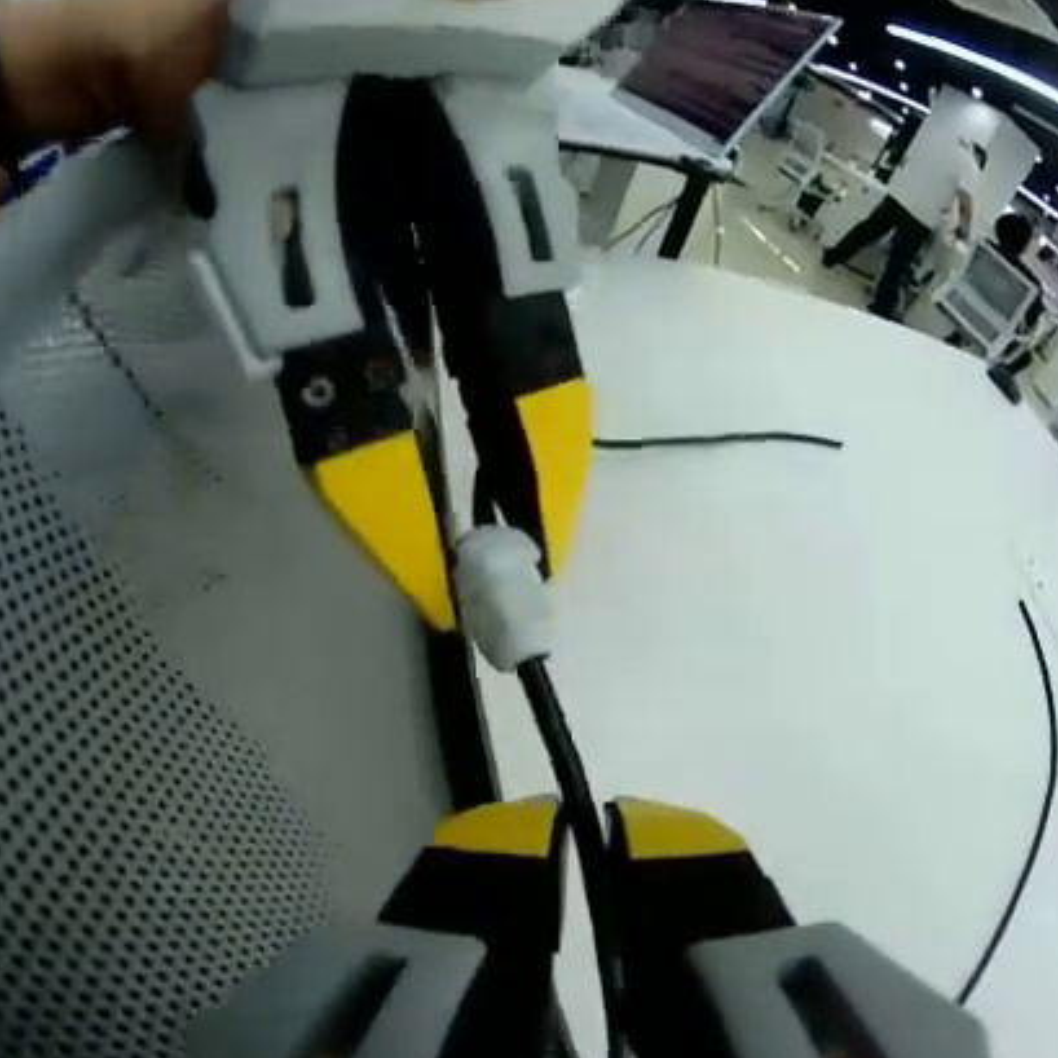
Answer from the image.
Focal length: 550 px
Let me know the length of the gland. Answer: Maybe 3.0 cm.
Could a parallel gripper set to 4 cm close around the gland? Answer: yep
